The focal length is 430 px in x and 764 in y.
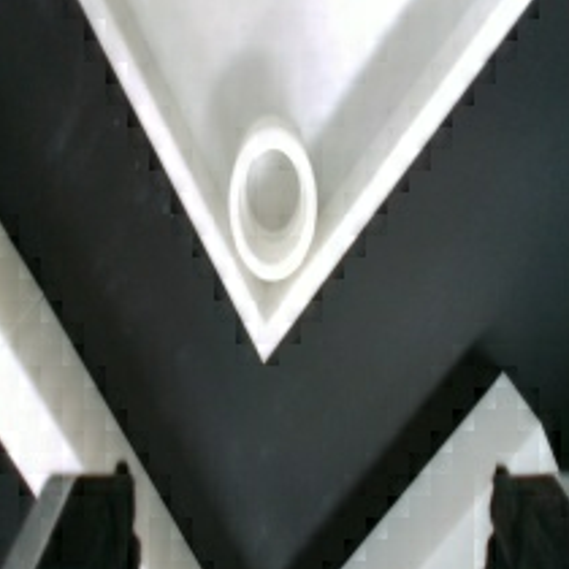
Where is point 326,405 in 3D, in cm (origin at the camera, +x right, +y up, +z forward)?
(2.0, -3.2, 20.3)

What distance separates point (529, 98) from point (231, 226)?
0.132 meters

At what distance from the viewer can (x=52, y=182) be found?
0.181 m

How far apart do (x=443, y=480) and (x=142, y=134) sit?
0.511 feet

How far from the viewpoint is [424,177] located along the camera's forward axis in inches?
7.38

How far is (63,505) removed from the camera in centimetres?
7.5

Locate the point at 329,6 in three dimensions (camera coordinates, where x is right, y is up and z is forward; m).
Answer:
(0.018, 0.063, 0.172)

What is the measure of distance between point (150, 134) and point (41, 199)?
0.211 feet

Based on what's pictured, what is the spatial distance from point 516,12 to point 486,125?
0.134ft

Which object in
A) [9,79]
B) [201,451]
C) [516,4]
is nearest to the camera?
[516,4]

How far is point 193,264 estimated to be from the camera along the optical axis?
7.44 inches

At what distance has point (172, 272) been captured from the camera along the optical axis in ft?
0.621

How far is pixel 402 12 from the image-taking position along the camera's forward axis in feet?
0.568

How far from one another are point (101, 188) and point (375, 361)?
0.129 metres

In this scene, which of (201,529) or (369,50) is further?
(201,529)

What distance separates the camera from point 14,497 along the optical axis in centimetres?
20.5

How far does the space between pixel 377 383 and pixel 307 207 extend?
2.78 inches

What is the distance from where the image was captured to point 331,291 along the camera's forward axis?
19.4cm

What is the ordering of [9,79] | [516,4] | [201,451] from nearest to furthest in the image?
[516,4], [9,79], [201,451]

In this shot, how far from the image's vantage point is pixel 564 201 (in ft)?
0.633

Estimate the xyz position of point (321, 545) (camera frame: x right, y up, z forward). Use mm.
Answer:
(18, -74, 216)

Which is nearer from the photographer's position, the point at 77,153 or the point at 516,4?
the point at 516,4

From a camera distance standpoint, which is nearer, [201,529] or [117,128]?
[117,128]
